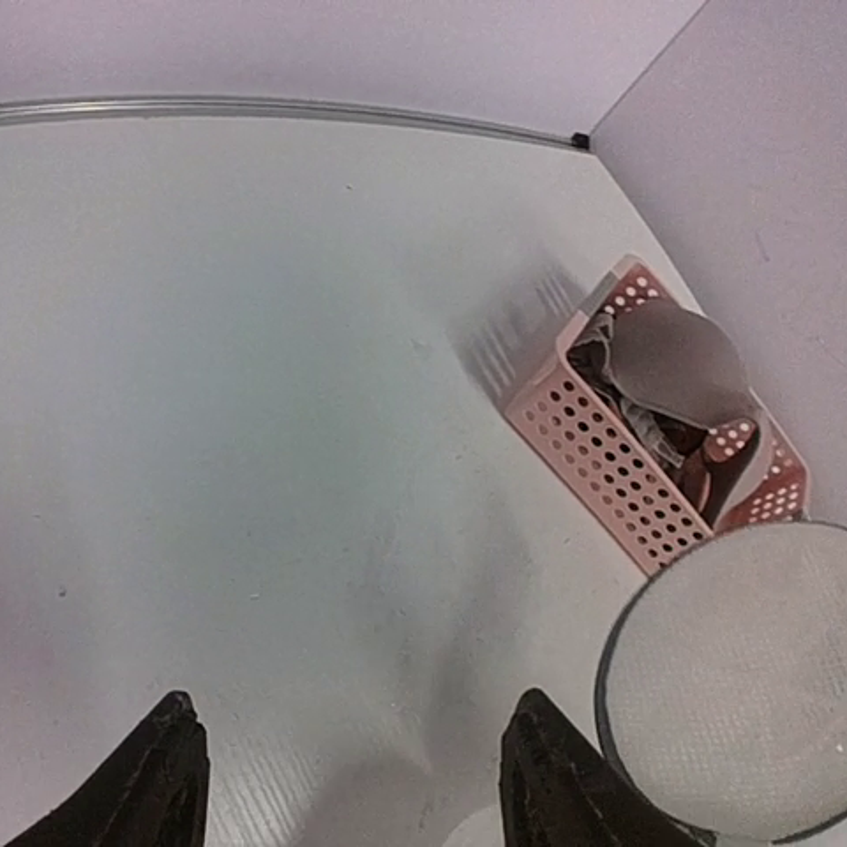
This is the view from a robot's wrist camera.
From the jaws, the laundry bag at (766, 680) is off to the right as seen in the photo.
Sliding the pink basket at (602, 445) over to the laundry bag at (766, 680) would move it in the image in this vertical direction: down.
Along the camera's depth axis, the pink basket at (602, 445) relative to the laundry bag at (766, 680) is farther.
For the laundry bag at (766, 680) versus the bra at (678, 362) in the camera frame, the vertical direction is down.
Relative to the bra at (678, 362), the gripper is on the left.
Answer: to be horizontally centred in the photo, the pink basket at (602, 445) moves left.
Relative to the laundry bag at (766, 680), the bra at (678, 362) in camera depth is farther.
